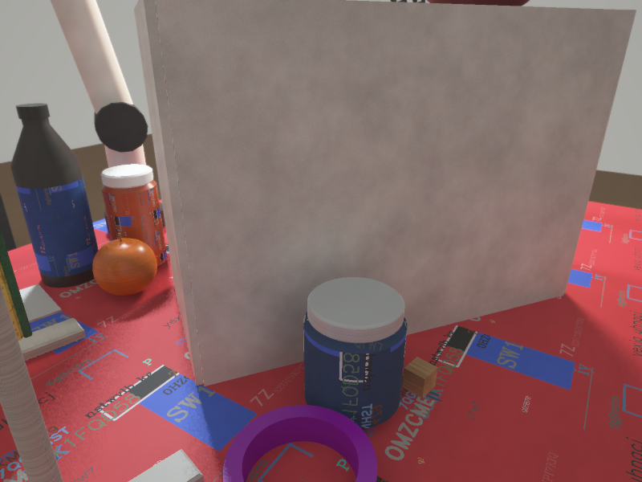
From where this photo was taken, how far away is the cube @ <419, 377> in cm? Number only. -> 38
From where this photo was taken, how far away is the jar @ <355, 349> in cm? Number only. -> 32
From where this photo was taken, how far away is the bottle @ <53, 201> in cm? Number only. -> 51
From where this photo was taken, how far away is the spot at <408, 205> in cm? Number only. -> 41
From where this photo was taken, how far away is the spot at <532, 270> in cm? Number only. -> 50
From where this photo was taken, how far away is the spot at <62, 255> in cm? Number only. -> 54
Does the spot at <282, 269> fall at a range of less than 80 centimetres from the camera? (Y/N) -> Y
